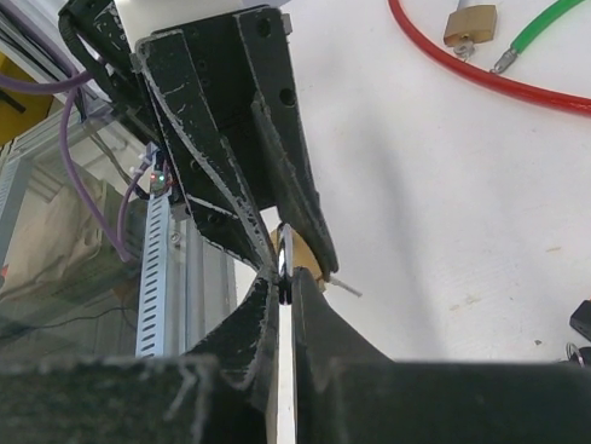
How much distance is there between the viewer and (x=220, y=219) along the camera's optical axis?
23.4 cm

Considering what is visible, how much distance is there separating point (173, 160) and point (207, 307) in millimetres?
276

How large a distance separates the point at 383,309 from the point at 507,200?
0.436 feet

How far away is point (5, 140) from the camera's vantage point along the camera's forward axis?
250.1 cm

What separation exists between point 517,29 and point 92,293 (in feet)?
2.191

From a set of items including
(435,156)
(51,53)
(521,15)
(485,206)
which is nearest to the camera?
(485,206)

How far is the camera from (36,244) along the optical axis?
0.952m

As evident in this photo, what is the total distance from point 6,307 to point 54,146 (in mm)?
323

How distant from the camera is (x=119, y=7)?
0.215m

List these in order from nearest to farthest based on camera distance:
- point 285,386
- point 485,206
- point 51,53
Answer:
1. point 285,386
2. point 485,206
3. point 51,53

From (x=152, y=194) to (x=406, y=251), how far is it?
1.199 feet

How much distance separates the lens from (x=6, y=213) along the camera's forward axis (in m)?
0.815

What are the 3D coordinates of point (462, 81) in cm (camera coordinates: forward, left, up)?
(46.7, -16.6, 13.9)

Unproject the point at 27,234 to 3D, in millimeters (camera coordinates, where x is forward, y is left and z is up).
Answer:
(959, 554, -25)

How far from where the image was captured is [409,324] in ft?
1.196

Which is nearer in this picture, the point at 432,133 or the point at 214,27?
the point at 214,27

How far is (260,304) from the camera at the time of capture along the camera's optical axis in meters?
0.108

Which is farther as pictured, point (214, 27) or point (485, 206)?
point (485, 206)

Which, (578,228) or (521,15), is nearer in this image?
(578,228)

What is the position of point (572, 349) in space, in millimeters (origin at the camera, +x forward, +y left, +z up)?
(304, -180, -82)

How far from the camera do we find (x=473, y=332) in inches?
13.38

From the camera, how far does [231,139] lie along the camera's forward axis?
235 mm

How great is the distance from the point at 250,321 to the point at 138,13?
0.584 feet
